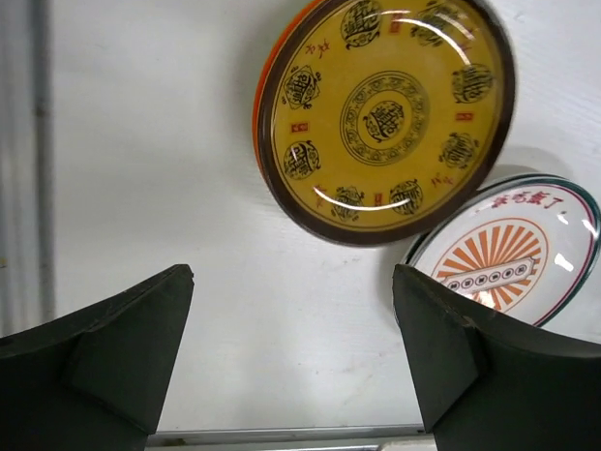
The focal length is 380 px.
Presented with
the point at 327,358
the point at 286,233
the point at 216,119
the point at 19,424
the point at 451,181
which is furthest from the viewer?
the point at 327,358

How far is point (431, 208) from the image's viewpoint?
0.25 m

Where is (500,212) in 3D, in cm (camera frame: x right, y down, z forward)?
(15.2, -1.0, 28.3)

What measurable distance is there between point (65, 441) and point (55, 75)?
0.611ft

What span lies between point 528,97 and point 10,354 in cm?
29.9

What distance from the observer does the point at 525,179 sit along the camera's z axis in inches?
10.25

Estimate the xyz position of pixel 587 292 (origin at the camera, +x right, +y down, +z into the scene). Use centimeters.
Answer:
(29.1, 6.8, 37.6)

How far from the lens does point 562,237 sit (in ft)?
1.01

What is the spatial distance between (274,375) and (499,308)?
215 mm

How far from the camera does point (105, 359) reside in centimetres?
8.7

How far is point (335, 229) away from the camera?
23.7 cm

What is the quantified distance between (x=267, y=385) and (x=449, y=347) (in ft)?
0.95

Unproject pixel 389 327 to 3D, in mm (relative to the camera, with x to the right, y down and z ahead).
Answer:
(80, 92, 340)

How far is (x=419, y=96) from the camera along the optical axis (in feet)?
0.71

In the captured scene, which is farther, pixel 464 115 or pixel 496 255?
pixel 496 255

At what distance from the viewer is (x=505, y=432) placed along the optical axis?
6.8 cm

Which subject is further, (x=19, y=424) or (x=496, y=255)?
(x=496, y=255)

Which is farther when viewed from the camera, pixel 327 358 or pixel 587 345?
pixel 327 358

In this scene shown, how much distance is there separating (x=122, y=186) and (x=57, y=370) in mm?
178

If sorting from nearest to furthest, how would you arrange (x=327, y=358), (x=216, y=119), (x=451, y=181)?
1. (x=216, y=119)
2. (x=451, y=181)
3. (x=327, y=358)

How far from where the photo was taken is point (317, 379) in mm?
356

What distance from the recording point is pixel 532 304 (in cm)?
34.2

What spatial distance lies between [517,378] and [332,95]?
6.81 inches
